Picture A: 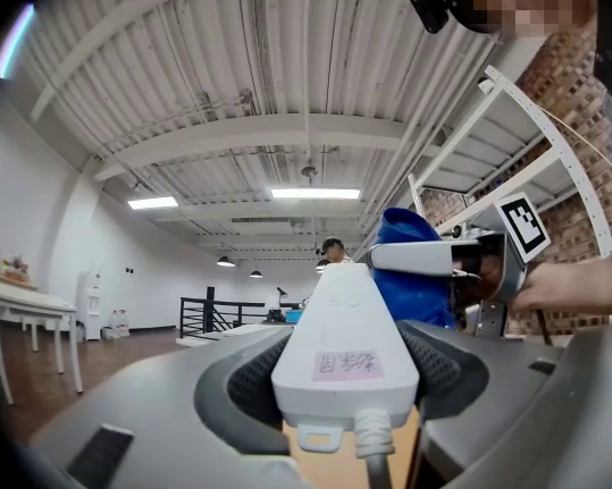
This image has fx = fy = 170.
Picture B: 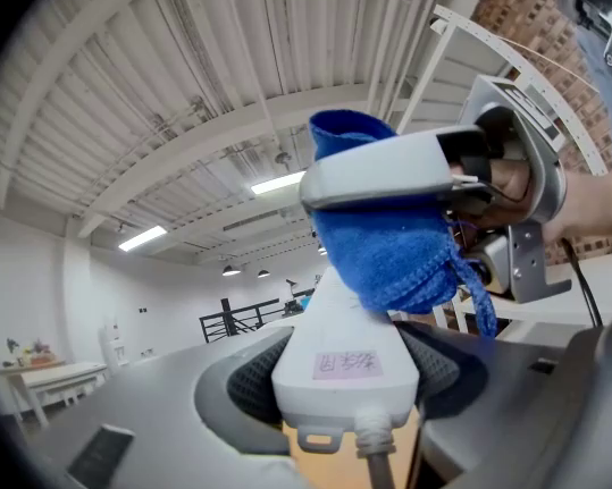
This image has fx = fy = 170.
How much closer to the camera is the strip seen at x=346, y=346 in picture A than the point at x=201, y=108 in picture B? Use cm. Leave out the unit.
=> 118
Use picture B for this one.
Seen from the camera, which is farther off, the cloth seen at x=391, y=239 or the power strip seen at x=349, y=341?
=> cloth
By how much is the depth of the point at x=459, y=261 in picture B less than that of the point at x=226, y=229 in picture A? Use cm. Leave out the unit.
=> 381
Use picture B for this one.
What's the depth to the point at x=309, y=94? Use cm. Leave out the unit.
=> 135
